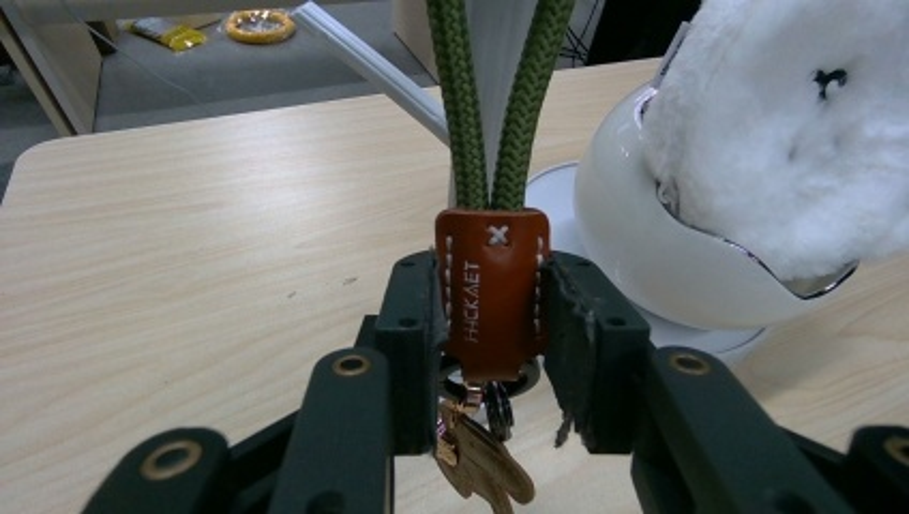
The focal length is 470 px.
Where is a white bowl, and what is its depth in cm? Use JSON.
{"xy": [682, 273], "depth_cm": 19.2}
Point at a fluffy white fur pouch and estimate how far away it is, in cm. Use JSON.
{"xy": [777, 114], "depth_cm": 17.4}
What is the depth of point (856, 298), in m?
0.289
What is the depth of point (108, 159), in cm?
32.0
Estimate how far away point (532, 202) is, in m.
0.304
